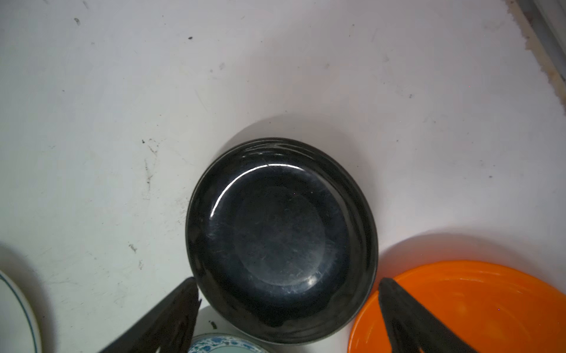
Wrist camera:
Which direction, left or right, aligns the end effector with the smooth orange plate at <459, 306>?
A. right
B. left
A
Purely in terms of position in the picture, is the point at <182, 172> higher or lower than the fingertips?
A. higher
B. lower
A
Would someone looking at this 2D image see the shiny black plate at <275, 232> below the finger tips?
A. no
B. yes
A
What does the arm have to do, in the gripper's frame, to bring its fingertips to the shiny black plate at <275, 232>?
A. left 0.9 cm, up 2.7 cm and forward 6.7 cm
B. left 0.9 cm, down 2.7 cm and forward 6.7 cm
B
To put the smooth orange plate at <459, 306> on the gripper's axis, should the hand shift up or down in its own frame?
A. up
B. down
B
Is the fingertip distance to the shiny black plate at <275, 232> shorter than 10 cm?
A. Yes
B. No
A
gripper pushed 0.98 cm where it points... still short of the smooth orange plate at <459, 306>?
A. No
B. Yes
B
